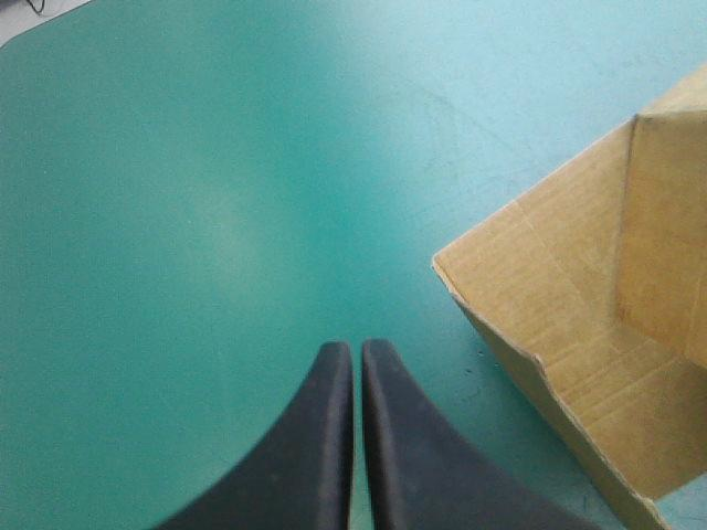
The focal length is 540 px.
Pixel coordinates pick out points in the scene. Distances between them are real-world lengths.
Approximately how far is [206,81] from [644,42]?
32.5 cm

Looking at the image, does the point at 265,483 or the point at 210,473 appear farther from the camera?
the point at 210,473

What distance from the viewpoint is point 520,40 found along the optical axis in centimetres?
38.8

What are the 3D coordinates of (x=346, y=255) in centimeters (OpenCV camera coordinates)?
(-0.2, 1.2, 37.2)

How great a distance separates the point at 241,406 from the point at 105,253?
16.8 cm

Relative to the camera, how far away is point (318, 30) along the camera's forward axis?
439 mm

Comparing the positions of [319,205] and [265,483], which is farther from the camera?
[319,205]

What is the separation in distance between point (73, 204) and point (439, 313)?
12.23 inches

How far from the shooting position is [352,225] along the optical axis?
14.86 inches

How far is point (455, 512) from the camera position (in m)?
0.059

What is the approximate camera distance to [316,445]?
77mm

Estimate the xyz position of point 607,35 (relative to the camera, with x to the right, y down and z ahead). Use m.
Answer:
(0.174, -0.136, 0.372)

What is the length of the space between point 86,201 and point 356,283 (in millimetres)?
241

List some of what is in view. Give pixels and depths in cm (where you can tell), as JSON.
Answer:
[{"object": "box", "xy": [552, 310]}, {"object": "teal-green cover", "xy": [200, 199], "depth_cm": 41.9}]

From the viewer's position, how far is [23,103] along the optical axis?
0.503 metres

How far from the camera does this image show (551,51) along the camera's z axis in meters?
0.379

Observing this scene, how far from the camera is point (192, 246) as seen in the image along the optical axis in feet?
1.336
